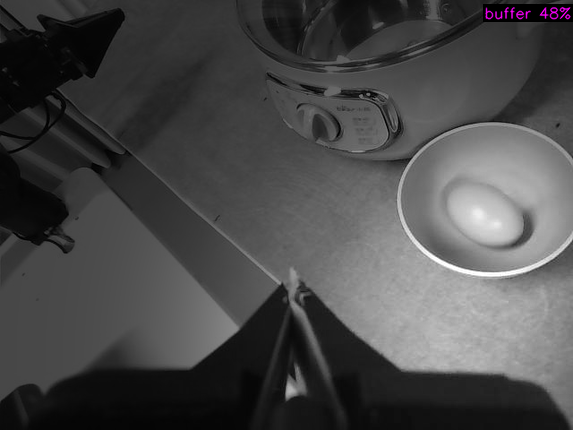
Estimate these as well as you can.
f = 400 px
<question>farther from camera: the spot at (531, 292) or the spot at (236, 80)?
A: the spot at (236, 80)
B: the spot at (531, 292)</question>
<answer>A</answer>
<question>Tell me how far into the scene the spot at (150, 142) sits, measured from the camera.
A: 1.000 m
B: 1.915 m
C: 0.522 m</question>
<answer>C</answer>
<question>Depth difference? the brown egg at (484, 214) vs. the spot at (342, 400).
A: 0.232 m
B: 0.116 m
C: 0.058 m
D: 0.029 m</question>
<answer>A</answer>
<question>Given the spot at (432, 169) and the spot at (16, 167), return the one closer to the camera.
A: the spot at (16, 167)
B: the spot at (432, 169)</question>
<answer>B</answer>
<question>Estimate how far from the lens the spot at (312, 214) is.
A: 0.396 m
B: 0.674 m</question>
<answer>A</answer>
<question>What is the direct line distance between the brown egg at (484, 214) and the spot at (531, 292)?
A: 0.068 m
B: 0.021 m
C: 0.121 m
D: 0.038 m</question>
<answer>A</answer>
